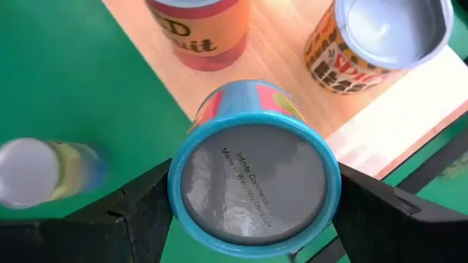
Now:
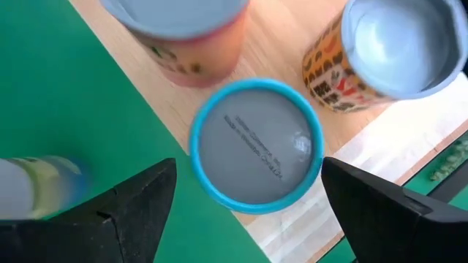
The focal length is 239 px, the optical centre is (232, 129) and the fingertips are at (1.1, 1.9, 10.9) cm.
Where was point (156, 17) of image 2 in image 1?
out of view
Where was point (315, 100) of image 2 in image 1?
[316, 82]
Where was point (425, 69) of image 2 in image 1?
[416, 43]
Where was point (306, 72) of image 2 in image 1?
[307, 56]
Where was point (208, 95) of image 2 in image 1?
[218, 77]
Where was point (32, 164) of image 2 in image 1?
[59, 146]
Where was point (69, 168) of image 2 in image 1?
[90, 154]
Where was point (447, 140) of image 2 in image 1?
[447, 120]
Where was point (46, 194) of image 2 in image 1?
[69, 174]
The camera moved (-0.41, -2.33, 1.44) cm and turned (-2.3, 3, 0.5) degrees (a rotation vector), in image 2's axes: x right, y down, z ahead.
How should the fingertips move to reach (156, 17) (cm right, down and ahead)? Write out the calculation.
In image 1: out of view, so can't triangulate
Depth by eye ≈ 8.9 cm
Right of the camera = (x - centre x) · depth / focal length = (156 - 232) · 8.9 / 239 = -2.8 cm
Down from the camera = (y - centre y) · depth / focal length = (17 - 129) · 8.9 / 239 = -4.2 cm
Offset = (right, down, depth) - fingertips = (-2.8, -4.2, 8.9) - (1.1, 1.9, 10.9) = (-3.9, -6.1, -2.0) cm
Between the fingers? no
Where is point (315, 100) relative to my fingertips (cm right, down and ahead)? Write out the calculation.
In image 1: (316, 82)
Lens distortion: small
With the camera's turn undone = (316, 82) rotated by (2.3, -3, -0.5) degrees = (302, 72)
Parallax in y = 72 - 100 = -28 px
Pixels from centre = 72 - 129 = -57 px
Depth = (focal length · move down - pixels from centre · move ahead) / parallax = (239 · (-2.33) - (-57) · 1.44) / (-28) = (-556.87 - (-82.08)) / (-28) = -474.79 / (-28) = 17.0 cm
Right of the camera = (x - centre x) · depth / focal length = (315 - 232) · 17.0 / 239 = 5.9 cm
Down from the camera = (y - centre y) · depth / focal length = (100 - 129) · 17.0 / 239 = -2.1 cm
Offset = (right, down, depth) - fingertips = (5.9, -2.1, 17.0) - (1.1, 1.9, 10.9) = (4.8, -4.0, 6.1) cm
Between the fingers? no
